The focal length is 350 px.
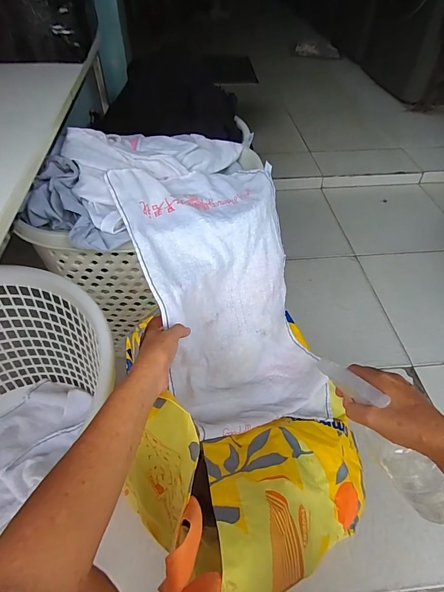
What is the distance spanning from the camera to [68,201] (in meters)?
0.54

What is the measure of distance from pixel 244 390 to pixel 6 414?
523 mm

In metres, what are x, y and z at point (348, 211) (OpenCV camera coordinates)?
(0.475, -0.319, 1.309)

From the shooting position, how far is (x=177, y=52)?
2.484ft

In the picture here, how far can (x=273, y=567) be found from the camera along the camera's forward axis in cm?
35.6

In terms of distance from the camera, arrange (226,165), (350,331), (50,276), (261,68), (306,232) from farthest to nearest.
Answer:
(261,68), (306,232), (350,331), (226,165), (50,276)

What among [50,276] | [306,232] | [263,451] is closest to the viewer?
[263,451]

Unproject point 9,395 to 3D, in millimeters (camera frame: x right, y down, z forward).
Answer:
(-453, 213, 745)

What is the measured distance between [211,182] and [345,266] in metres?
0.60

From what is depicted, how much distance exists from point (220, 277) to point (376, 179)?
1019 millimetres

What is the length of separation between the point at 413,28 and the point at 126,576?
7.186ft

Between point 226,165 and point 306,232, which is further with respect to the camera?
point 306,232

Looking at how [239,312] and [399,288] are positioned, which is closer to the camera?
[239,312]

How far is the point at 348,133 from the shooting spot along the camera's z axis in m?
1.52

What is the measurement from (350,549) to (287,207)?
3.253ft

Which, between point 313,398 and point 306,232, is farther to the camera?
point 306,232

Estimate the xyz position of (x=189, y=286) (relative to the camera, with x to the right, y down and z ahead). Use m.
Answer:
(-0.046, -0.014, 0.503)

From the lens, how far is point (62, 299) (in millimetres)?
584

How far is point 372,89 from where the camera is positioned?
185.6cm

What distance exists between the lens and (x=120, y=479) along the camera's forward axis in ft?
1.07

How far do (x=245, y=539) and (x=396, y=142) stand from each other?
5.244 ft

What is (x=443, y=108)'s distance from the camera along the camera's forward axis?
5.254ft

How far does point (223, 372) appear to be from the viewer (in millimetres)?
592
